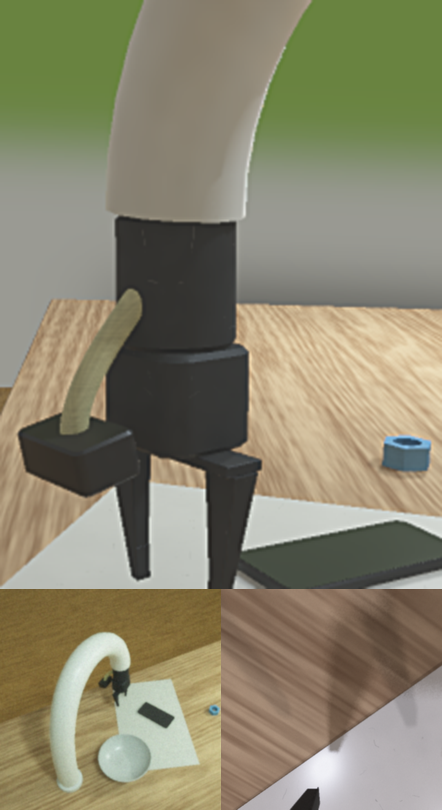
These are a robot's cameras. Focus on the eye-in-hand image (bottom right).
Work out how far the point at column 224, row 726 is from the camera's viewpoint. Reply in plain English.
Seen from the camera, the point at column 224, row 726 lies at a depth of 12.4 centimetres.
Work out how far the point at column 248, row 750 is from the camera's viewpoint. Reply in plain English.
Seen from the camera, the point at column 248, row 750 lies at a depth of 12.5 centimetres.
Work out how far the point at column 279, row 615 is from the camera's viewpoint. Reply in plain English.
Seen from the camera, the point at column 279, row 615 lies at a depth of 10.2 centimetres.
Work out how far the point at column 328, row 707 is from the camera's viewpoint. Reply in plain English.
Seen from the camera, the point at column 328, row 707 lies at a depth of 10.8 centimetres.
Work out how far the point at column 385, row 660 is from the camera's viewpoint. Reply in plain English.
Seen from the camera, the point at column 385, row 660 lies at a depth of 9.7 centimetres.
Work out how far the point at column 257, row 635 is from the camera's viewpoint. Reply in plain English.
Seen from the camera, the point at column 257, row 635 lies at a depth of 10.7 centimetres.
